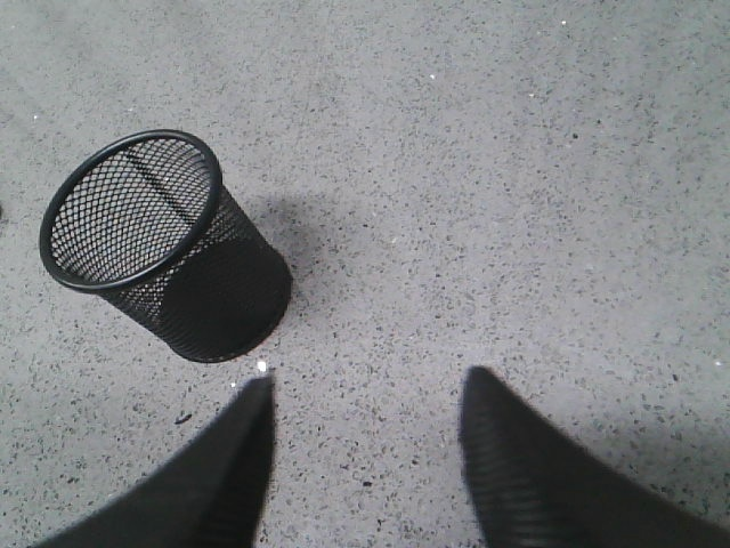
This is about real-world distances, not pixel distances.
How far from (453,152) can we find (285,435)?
194 millimetres

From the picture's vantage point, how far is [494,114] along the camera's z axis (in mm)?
357

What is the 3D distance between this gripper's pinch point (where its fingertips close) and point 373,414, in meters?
0.163

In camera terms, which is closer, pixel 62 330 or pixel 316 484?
pixel 316 484

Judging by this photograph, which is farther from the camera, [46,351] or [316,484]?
[46,351]

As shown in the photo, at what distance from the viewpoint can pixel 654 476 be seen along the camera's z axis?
0.762ft

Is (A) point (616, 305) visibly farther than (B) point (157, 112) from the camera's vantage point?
No

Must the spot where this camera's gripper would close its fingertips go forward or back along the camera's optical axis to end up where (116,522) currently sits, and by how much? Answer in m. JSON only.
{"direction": "back", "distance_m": 0.051}

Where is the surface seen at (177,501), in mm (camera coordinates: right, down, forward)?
(-24, 30, 71)

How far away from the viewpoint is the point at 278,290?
1.028 ft

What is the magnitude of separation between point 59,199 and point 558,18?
0.332 metres

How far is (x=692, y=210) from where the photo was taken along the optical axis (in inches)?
11.41

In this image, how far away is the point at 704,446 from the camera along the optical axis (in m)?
0.233

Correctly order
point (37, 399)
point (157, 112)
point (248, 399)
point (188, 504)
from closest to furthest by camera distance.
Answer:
point (188, 504), point (248, 399), point (37, 399), point (157, 112)

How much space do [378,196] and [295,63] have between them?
155 mm

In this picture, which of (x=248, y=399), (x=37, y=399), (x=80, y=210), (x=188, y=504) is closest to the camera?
(x=188, y=504)

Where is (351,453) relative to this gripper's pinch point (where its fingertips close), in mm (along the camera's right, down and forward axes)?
(-9, 59, 149)

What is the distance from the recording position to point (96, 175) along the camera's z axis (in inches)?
11.07

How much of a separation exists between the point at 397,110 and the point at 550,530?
335 mm

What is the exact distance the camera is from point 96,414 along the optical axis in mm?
311

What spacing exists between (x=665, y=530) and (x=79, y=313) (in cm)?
36.1

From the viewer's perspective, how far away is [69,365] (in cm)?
33.3

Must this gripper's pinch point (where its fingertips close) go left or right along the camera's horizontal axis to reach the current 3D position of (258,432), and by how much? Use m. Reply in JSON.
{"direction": "left", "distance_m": 0.021}

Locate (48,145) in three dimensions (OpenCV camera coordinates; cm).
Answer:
(-25.5, -9.3, 44.9)

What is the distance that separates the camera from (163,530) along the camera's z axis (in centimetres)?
6.4

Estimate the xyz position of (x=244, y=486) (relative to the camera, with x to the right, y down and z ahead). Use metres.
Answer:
(-0.021, 0.039, 0.096)

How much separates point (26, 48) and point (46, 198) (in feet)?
0.711
